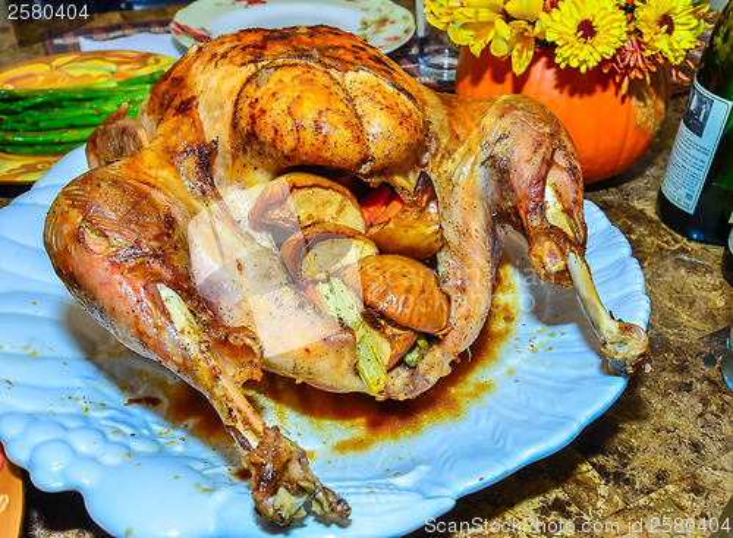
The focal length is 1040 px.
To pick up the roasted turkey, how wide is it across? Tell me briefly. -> About 288 mm across.
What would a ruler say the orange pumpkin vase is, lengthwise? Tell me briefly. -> Around 159 mm, longest side.
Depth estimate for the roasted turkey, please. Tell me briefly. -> 633 mm.
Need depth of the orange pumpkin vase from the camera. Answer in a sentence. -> It's about 783 mm away.
